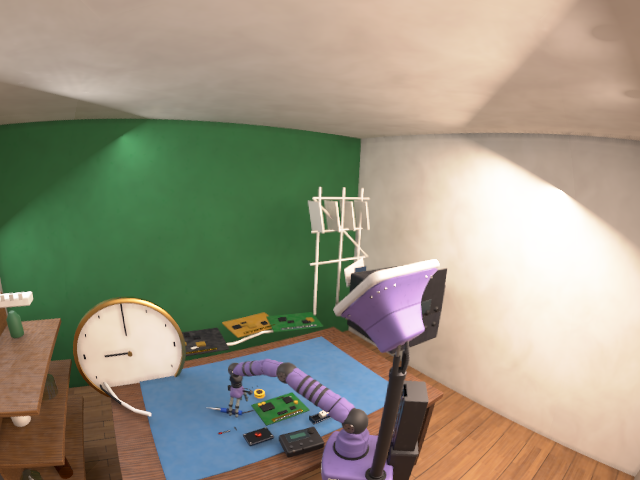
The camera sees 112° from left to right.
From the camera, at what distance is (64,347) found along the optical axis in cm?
233.1

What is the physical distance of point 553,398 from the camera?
2051mm

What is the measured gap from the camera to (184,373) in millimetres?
1934

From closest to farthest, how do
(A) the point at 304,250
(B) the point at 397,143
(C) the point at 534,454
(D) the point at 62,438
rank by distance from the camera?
(D) the point at 62,438 < (C) the point at 534,454 < (B) the point at 397,143 < (A) the point at 304,250

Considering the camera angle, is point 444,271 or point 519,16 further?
point 444,271

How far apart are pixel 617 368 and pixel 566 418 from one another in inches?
25.44

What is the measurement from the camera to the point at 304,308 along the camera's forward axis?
3871mm

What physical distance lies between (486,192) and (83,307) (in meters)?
3.800

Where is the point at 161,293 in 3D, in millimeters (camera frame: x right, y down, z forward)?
(-1525, 515, 2860)

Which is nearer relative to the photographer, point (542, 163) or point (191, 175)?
point (542, 163)

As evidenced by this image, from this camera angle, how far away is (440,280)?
2483mm

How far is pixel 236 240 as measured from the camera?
322.4cm

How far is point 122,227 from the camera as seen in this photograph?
254.9 cm

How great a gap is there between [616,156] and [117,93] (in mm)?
3368

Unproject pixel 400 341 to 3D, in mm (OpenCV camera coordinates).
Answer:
(234, 295, 899)

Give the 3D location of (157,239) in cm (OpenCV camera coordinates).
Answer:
(-150.1, -0.5, 275.9)

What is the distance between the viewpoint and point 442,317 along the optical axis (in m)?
3.080

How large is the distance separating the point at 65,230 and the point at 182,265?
118.4 centimetres

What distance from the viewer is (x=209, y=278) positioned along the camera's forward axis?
10.253 feet

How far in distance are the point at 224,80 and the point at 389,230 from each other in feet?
8.414

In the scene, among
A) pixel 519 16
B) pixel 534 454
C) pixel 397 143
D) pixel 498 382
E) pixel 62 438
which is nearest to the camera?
pixel 519 16

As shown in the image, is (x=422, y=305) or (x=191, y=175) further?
(x=191, y=175)

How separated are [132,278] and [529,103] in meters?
3.337
